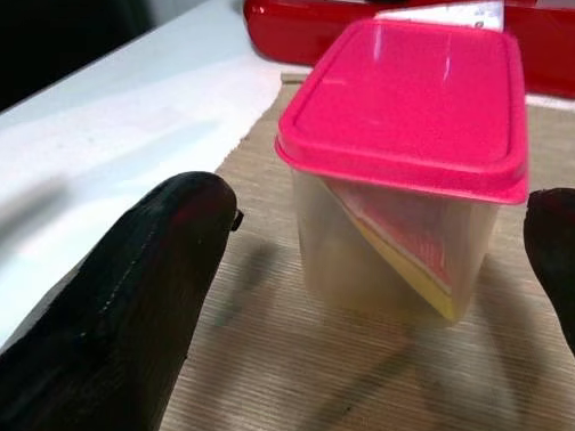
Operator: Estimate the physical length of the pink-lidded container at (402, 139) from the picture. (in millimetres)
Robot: 105 millimeters
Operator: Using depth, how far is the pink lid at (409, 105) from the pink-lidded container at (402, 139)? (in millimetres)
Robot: 18 millimeters
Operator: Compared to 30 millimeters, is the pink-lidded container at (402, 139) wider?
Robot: yes
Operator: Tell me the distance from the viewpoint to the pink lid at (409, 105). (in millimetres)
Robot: 127 millimeters
